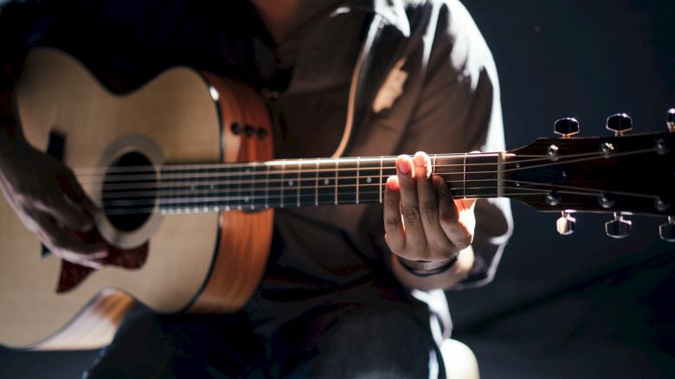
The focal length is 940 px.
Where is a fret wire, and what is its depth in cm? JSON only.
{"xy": [380, 184], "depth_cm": 98.2}
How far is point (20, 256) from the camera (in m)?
1.208
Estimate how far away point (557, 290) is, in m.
1.057
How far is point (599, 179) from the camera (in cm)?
86.8
